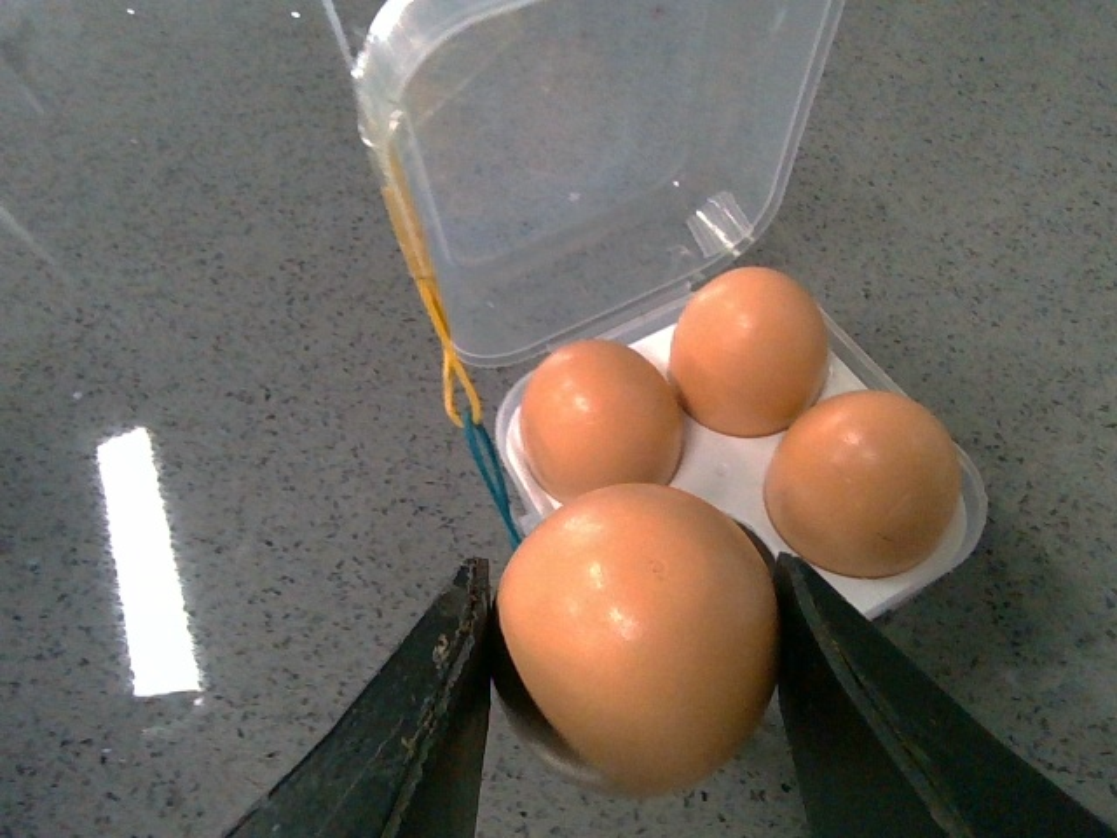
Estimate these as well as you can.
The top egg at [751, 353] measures 4 cm across.
